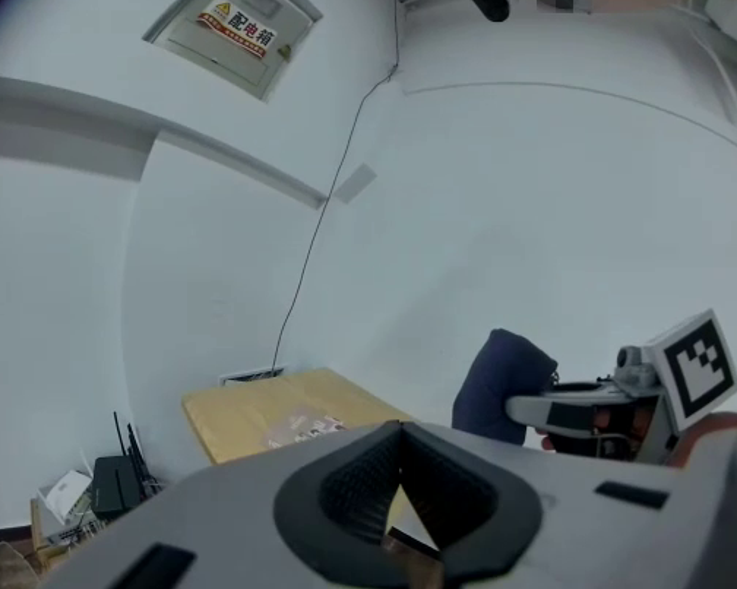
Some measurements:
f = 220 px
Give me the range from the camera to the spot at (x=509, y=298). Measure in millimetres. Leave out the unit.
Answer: 584
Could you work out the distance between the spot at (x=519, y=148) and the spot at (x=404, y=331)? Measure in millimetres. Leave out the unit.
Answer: 770
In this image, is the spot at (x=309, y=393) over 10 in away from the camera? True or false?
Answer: true
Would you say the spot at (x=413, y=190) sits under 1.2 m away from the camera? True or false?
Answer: true
